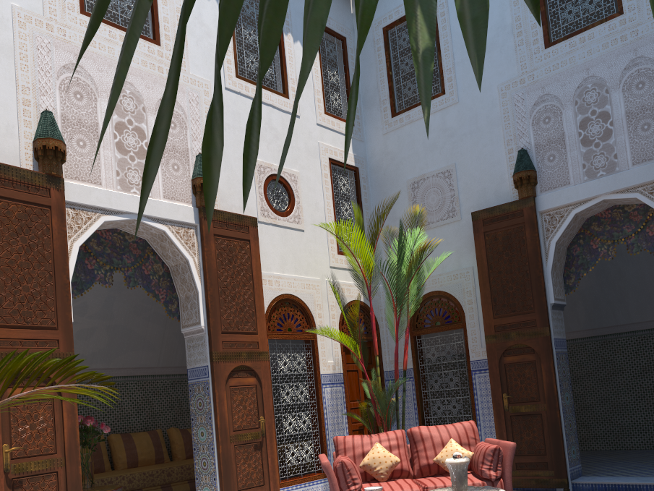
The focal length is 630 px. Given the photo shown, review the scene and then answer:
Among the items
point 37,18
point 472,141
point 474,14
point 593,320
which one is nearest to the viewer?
point 474,14

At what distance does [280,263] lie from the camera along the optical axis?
18.4 ft

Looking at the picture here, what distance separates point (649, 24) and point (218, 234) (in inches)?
146

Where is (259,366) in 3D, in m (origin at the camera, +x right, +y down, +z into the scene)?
(-0.55, 0.97, 5.05)

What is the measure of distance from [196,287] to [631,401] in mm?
5076

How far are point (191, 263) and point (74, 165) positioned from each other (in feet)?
3.47

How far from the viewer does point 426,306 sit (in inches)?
245

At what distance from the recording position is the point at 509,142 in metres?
5.85

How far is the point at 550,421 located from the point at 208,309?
2.96 metres

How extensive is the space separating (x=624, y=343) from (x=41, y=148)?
617 centimetres

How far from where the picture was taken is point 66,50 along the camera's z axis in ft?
15.0

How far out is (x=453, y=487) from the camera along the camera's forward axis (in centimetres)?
262

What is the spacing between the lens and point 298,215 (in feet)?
19.4

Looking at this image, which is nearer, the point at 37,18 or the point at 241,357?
the point at 37,18

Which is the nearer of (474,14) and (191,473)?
(474,14)

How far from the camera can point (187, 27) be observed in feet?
17.9

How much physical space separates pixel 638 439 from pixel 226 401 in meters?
4.83

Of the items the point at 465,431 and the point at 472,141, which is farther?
the point at 472,141

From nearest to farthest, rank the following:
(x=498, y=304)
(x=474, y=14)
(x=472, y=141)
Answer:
1. (x=474, y=14)
2. (x=498, y=304)
3. (x=472, y=141)

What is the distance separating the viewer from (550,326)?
17.5 feet

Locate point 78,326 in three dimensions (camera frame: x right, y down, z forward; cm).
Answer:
(-256, 83, 649)

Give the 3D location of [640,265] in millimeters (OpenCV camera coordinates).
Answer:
(3497, 221, 7096)

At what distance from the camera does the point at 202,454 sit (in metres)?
4.69
